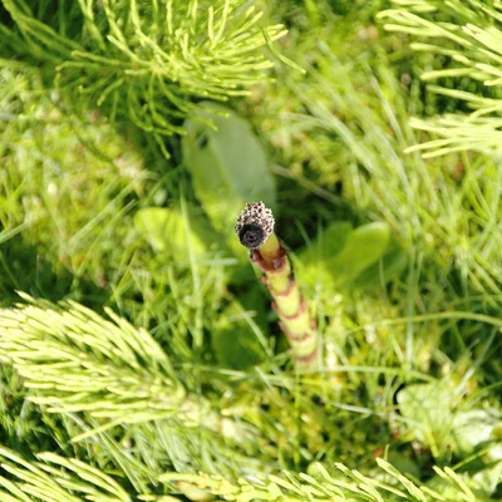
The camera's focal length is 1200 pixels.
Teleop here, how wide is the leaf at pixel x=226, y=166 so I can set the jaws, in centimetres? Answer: 3.3 centimetres
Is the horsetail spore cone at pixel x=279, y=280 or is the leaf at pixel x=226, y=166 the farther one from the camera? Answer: the leaf
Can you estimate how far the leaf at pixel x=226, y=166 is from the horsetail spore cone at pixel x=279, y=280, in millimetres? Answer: 98 millimetres
